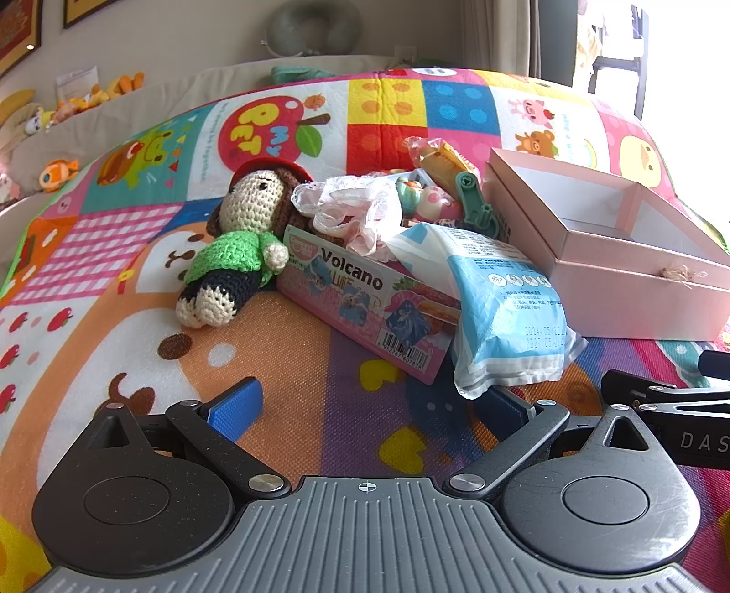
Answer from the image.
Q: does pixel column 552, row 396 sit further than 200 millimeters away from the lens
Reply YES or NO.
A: NO
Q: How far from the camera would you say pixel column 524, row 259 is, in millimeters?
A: 171 millimeters
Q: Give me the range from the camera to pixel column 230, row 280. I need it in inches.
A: 6.7 inches
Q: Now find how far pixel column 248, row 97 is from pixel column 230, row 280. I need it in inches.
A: 14.6 inches
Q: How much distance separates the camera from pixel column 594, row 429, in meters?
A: 0.070 meters
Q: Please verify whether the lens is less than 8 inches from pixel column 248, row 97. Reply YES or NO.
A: NO
